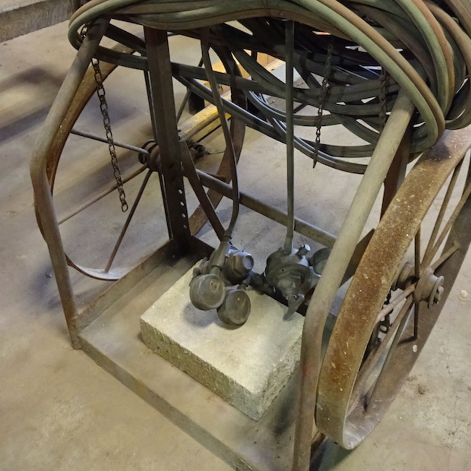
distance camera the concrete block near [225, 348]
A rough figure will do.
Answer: 1.4 m
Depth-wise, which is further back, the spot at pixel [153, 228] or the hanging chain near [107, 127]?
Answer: The spot at pixel [153, 228]
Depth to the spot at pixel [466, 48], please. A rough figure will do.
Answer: 1.0 m
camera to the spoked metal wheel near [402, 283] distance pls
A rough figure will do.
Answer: 1.3 m
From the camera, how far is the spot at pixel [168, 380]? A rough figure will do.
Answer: 1.4 m
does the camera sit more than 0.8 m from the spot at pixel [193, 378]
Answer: Yes
